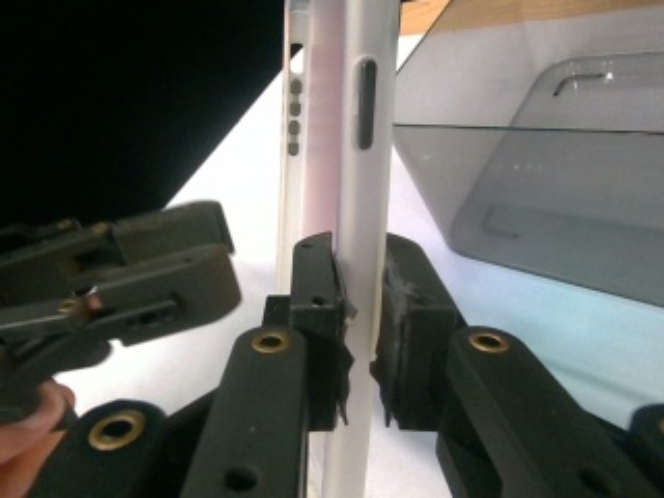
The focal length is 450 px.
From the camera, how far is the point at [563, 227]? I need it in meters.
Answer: 0.183 meters
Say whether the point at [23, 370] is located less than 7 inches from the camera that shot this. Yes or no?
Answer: yes
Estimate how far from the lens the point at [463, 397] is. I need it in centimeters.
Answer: 6.6 centimeters
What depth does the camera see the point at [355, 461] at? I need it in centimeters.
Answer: 9.2 centimeters
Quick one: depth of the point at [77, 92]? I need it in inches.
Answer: 21.8 inches
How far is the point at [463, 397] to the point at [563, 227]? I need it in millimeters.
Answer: 141 millimeters
